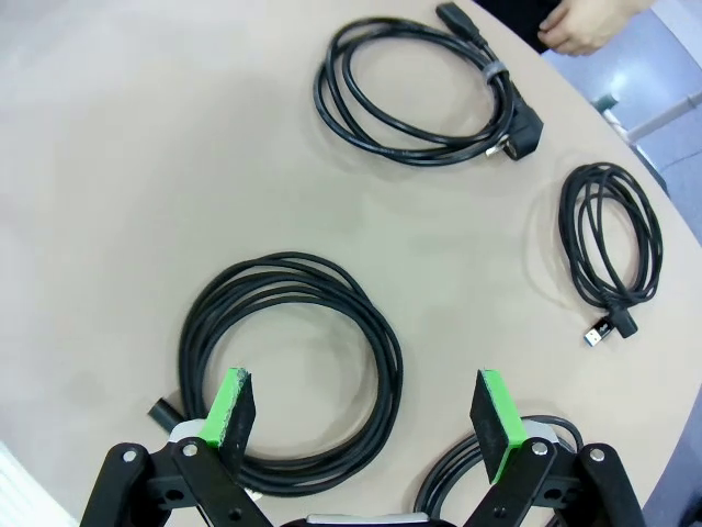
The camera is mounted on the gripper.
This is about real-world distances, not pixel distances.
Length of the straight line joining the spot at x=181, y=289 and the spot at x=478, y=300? 21.3cm
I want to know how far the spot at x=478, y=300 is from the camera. 28.6cm
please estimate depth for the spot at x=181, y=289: 25.4cm
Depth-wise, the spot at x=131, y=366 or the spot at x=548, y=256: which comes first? the spot at x=131, y=366
